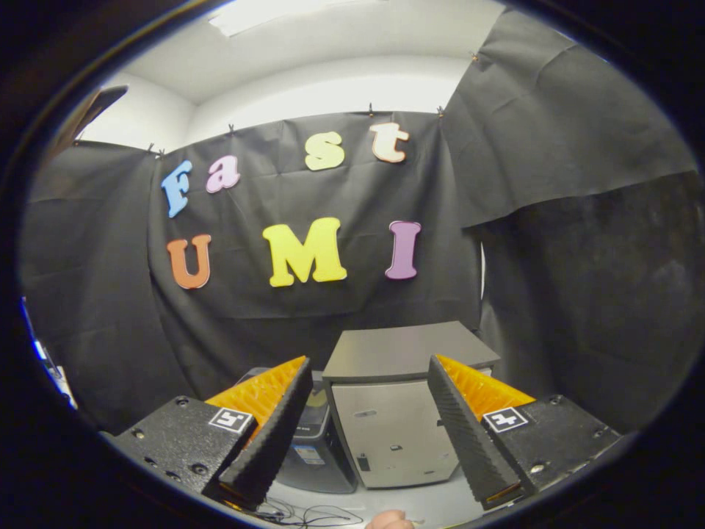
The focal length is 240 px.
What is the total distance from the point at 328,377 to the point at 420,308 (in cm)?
72.7

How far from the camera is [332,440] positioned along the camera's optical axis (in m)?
0.511

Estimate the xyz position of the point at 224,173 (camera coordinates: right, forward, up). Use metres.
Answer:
(-0.690, 1.025, 0.551)

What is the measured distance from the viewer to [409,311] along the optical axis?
1.079 metres

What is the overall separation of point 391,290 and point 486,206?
0.598 meters

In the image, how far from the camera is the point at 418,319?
3.523ft

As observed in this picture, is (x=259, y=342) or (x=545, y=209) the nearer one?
(x=545, y=209)

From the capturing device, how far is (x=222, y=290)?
108.0cm

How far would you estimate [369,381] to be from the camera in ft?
1.469

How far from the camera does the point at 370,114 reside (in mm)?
1037

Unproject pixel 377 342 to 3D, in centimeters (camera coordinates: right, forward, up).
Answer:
(6.8, 63.3, -25.3)

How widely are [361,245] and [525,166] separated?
2.496 ft

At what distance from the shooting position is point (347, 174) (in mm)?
1045

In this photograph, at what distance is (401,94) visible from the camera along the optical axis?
1020mm

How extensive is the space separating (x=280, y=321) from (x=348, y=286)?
390 mm

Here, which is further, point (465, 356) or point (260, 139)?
point (260, 139)

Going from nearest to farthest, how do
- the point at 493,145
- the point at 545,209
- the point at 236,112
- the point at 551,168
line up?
the point at 551,168
the point at 545,209
the point at 493,145
the point at 236,112

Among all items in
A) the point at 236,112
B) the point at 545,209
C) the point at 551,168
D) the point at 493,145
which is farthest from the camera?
the point at 236,112

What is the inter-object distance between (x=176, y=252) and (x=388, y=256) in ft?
3.846

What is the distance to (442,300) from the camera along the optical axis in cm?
103.5

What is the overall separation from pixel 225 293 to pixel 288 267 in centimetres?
39.2

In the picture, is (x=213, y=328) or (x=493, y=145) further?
(x=213, y=328)

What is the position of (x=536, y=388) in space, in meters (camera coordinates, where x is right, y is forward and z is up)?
(0.678, 0.554, -0.540)
